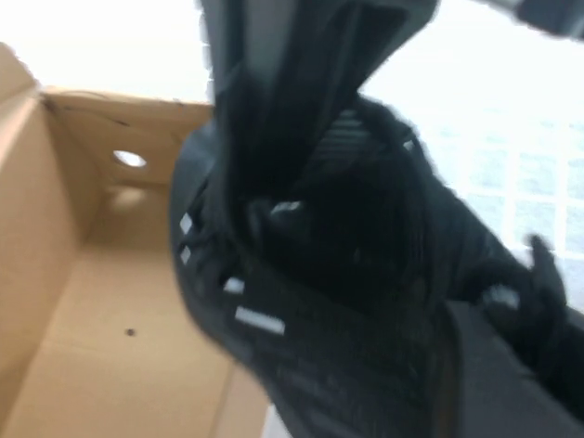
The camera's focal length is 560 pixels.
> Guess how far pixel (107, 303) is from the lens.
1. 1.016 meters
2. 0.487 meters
2.
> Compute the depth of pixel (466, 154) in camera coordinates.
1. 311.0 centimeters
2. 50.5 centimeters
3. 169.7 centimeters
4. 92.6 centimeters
2.
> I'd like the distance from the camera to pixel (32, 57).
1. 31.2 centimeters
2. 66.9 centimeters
2.
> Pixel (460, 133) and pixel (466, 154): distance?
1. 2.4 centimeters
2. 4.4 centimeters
1.
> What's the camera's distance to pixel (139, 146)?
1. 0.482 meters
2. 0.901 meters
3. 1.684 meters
1.
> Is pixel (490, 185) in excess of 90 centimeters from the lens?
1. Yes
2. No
2.
